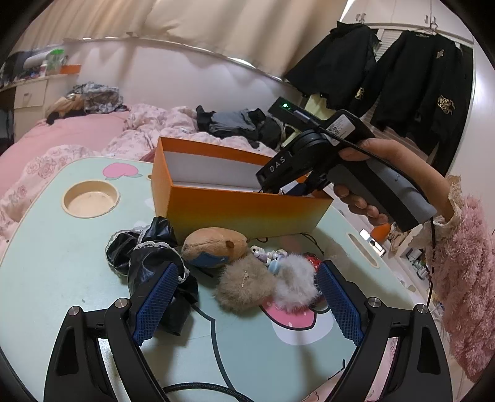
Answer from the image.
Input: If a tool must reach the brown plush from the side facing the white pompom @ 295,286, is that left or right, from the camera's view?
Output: right
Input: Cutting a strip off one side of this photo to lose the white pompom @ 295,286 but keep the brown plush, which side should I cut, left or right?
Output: right
